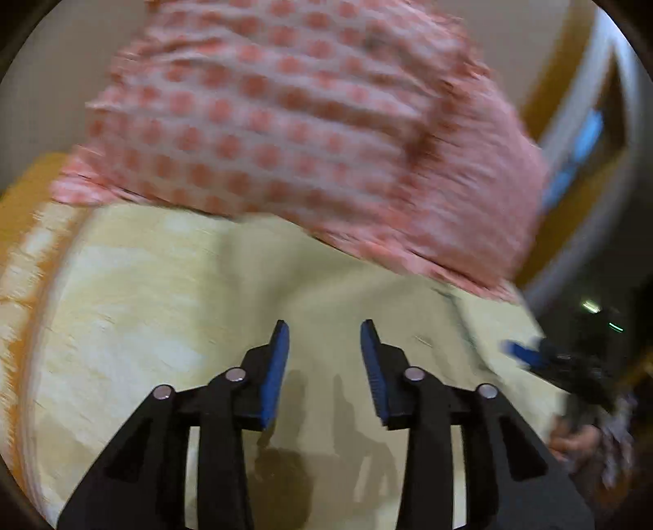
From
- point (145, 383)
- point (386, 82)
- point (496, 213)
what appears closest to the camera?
point (145, 383)

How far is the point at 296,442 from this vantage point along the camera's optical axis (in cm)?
13.3

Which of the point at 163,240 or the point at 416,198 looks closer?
the point at 163,240

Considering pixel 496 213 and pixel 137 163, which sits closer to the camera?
pixel 137 163

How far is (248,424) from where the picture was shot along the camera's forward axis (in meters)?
0.06

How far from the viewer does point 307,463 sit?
0.12 metres

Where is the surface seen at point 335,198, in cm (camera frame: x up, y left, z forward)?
(8.5, -1.2, 30.3)

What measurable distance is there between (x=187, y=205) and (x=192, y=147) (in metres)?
0.07

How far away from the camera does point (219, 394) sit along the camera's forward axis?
67 millimetres

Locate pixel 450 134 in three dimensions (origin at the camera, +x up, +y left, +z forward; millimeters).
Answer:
(241, -227, 368)

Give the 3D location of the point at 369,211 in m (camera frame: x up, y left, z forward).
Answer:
(0.077, -0.061, 0.337)

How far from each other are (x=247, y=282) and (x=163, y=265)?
7.6 cm

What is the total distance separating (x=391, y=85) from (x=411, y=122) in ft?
0.21

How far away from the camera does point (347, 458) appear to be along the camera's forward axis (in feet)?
0.45

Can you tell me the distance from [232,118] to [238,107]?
1.4 cm

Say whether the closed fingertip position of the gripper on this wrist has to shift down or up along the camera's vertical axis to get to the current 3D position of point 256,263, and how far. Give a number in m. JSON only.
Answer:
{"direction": "up", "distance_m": 0.038}

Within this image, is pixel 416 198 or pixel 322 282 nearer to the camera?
pixel 322 282

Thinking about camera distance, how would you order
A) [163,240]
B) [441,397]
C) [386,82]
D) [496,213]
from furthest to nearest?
[496,213]
[386,82]
[163,240]
[441,397]

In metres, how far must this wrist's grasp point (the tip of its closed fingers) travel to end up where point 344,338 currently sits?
0.09

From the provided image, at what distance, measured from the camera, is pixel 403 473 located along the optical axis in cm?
13.8

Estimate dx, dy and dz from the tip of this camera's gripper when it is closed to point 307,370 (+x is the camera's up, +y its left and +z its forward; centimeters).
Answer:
(-4.3, 1.3, 4.5)

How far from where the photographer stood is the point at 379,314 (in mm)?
257

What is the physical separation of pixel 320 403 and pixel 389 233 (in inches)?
10.89

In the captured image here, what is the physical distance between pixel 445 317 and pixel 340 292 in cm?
16.7

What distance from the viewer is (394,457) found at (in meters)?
0.15

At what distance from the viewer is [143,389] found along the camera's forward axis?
0.11 m

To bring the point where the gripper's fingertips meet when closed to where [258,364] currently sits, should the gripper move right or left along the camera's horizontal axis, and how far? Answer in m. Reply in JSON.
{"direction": "left", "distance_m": 0.025}
